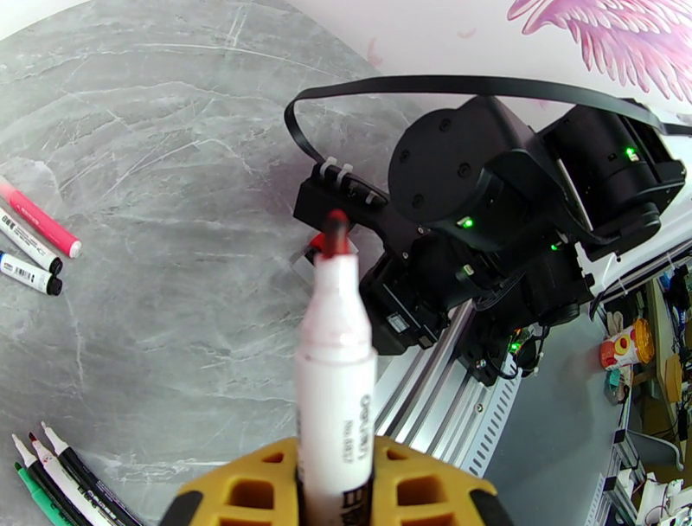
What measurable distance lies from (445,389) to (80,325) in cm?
34.7

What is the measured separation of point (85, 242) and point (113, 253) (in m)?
0.03

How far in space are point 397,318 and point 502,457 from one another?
0.27 metres

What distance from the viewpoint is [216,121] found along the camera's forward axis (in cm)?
35.4

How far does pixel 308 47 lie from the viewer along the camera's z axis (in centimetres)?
49.9

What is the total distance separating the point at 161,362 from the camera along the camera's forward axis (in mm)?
242

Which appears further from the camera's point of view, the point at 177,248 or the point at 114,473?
the point at 177,248

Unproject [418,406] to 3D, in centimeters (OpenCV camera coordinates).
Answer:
(7.8, 13.0, 33.2)

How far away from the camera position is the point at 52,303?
0.694 feet

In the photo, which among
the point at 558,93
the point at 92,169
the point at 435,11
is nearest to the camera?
the point at 558,93

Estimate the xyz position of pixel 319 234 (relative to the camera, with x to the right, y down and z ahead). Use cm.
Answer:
(-1.7, -3.6, 34.1)

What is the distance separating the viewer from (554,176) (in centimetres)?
14.9

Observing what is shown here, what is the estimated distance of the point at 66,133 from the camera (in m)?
0.26

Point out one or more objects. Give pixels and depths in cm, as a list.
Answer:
- white-barrelled pen (336, 380): 5.8 cm

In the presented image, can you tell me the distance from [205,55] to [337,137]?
0.705 ft

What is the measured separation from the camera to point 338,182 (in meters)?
0.25

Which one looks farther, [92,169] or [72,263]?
[92,169]

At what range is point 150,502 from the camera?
0.632 feet
